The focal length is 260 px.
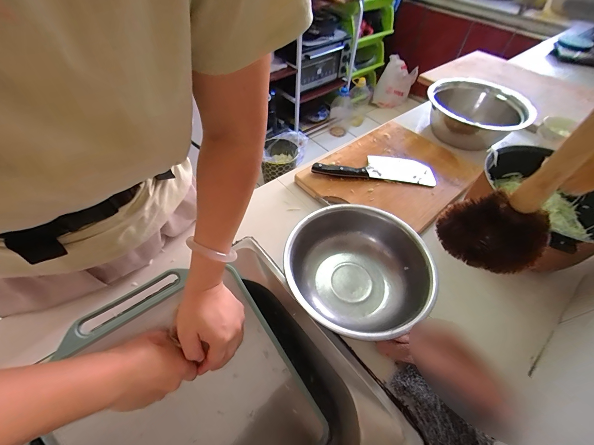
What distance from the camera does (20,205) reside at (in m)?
0.192

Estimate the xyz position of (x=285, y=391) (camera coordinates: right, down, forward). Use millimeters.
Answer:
(-20, 291, 455)

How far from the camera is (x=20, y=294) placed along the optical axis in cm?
36.3

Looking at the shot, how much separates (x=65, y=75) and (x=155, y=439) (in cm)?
45.3

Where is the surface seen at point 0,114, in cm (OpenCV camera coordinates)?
(-15.8, -5.8, 14.1)

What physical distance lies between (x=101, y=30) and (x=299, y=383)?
516mm

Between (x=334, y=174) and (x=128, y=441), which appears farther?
(x=334, y=174)

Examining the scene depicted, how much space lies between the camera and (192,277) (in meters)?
0.344

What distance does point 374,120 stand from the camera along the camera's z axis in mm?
2178

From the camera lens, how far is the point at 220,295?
1.199 feet

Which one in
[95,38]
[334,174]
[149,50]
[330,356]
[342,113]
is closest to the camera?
[95,38]

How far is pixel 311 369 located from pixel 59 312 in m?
0.441

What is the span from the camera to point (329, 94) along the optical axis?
2011 millimetres

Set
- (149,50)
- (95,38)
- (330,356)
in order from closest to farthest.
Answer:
(95,38) → (149,50) → (330,356)

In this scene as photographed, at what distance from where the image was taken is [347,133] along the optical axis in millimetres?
2089

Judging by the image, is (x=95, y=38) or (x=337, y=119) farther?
(x=337, y=119)

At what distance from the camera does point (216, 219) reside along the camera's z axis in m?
0.345

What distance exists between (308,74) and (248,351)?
179.9 centimetres

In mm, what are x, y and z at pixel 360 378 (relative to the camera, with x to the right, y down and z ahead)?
(90, 221, 373)

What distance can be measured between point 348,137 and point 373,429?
6.566ft

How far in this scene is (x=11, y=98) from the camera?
5.45 inches

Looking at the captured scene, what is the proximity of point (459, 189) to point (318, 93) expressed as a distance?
5.668 feet

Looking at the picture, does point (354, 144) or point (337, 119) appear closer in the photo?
point (354, 144)
